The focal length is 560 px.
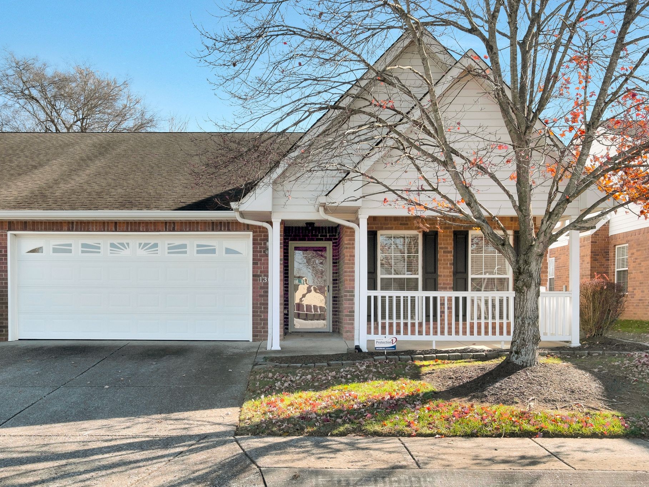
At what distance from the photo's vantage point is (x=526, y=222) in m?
7.78

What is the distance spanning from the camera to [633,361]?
28.9ft

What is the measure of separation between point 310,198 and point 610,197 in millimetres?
4964

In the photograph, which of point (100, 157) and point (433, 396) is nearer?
point (433, 396)

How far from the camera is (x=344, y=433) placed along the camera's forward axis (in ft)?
19.2

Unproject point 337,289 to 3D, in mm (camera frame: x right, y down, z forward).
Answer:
(302, 1084, 12992)

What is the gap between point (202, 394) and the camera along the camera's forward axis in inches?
288

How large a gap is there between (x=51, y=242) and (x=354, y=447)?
8.68m

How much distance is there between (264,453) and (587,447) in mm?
3159

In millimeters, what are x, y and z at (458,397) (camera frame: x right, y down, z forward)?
(1647, 1893, 6872)

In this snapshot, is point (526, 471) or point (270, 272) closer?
point (526, 471)

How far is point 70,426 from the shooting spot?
19.6 ft

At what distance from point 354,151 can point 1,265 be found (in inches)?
297

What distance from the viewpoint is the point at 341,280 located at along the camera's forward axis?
475 inches

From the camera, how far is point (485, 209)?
8485mm

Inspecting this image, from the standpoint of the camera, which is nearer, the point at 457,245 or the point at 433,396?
the point at 433,396

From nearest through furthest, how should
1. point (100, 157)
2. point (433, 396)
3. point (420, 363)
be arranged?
point (433, 396) < point (420, 363) < point (100, 157)

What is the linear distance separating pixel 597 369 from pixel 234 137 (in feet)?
24.5

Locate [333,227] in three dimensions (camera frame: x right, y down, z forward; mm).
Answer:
(213, -388, 13163)

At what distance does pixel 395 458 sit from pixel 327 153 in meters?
4.31

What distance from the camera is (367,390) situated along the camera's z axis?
24.0 ft

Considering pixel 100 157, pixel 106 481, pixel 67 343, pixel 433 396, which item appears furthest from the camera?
pixel 100 157

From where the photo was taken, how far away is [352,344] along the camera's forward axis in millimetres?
10973
